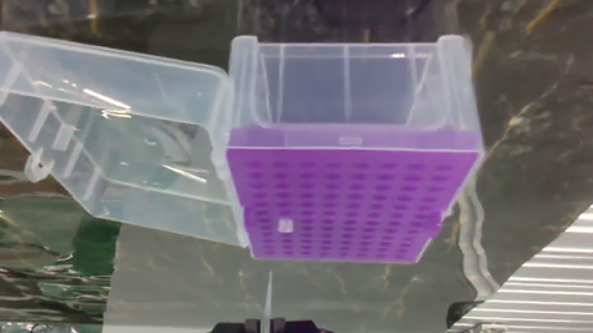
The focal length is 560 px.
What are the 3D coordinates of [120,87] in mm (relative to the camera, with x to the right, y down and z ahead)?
(-58, -26, 186)

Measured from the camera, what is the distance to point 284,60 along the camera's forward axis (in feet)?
0.65

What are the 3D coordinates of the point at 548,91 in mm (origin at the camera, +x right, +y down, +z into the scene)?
(98, -29, 225)

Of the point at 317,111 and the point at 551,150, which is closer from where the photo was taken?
the point at 317,111

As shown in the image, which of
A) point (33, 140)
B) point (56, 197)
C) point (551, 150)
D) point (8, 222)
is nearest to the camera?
point (33, 140)

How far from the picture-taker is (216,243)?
0.41 m

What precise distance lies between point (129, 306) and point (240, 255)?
25.3 cm

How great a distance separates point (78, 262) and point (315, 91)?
1.156ft

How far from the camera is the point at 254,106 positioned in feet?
0.61

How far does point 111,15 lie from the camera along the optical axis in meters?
0.19

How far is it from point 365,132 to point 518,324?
55.2cm

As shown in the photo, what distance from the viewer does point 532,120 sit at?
244 millimetres

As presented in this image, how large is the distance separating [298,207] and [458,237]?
0.20 m

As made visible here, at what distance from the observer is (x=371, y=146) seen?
0.579 ft

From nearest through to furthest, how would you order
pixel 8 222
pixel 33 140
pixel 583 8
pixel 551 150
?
pixel 583 8 → pixel 33 140 → pixel 551 150 → pixel 8 222

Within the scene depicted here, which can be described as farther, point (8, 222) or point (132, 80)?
point (8, 222)

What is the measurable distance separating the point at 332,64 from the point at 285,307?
0.45 meters

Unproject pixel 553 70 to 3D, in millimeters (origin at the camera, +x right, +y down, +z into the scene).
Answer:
(94, -35, 213)

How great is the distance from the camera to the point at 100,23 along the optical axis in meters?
0.19

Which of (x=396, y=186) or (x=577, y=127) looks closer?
(x=396, y=186)

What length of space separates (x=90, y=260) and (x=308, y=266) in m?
0.18

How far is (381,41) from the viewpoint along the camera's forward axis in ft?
0.65

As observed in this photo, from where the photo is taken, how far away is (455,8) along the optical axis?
7.24 inches
